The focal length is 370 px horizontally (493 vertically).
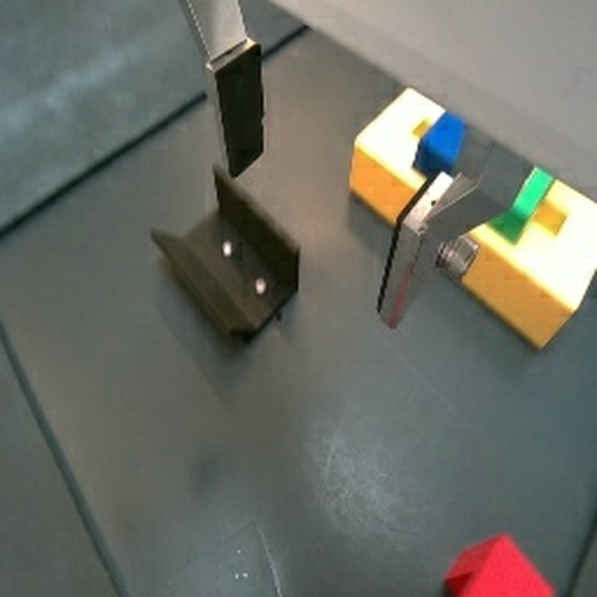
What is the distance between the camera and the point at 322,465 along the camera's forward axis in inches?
11.54

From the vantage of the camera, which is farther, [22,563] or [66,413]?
[66,413]

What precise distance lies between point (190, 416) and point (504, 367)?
283 mm

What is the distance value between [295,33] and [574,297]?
47.0 cm

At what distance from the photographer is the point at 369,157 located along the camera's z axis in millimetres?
377

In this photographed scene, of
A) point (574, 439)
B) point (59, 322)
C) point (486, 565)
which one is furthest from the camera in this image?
point (59, 322)

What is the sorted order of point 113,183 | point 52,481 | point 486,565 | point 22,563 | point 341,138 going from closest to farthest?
1. point 486,565
2. point 22,563
3. point 52,481
4. point 113,183
5. point 341,138

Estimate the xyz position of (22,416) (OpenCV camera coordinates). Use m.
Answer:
(-0.221, 0.073, 0.296)

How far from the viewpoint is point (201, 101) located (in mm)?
496

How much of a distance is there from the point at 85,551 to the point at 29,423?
98 millimetres

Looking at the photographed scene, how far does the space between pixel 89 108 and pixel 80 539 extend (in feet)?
1.17

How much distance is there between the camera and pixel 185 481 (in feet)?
0.94

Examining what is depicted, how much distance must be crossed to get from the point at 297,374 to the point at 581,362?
0.860ft

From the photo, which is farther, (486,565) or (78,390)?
(78,390)

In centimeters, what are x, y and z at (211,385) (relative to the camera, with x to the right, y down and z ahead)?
(-7.1, 5.8, 32.1)

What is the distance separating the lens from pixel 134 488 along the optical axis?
284 mm

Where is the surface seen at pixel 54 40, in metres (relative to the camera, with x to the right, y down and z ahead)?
(-0.277, -0.226, 0.421)

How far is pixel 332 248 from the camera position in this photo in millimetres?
388

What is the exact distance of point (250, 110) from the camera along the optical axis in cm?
15.9

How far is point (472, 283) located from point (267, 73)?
358 mm

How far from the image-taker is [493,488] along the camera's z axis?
11.24 inches

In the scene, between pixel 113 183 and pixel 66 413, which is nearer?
pixel 66 413

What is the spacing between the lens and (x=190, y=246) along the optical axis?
0.38m
